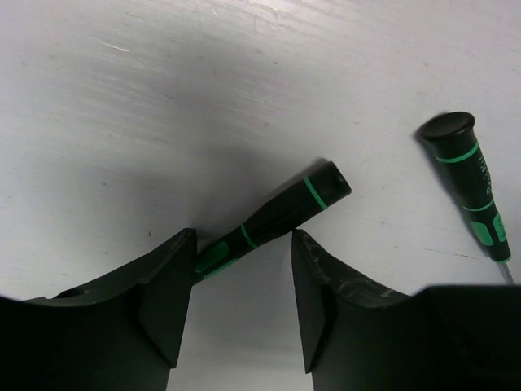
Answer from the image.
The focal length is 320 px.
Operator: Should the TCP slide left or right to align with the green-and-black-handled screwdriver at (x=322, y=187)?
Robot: right
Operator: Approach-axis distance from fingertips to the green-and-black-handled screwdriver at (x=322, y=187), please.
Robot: 0.6 cm
